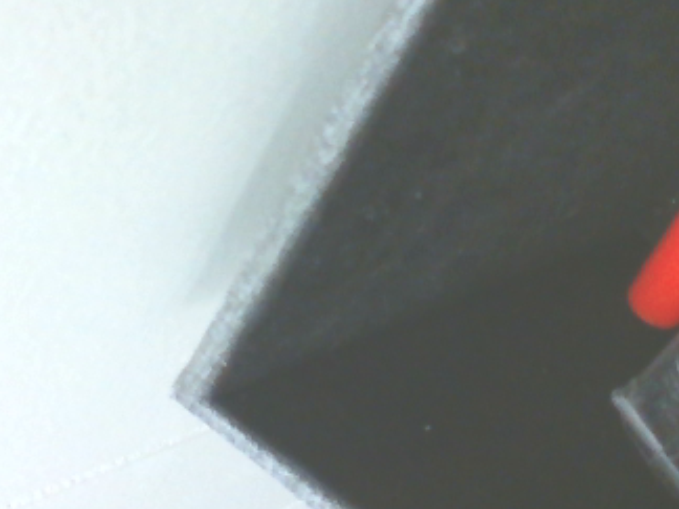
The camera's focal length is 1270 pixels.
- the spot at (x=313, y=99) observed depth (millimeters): 188
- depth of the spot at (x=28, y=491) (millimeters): 255
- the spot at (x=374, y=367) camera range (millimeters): 223
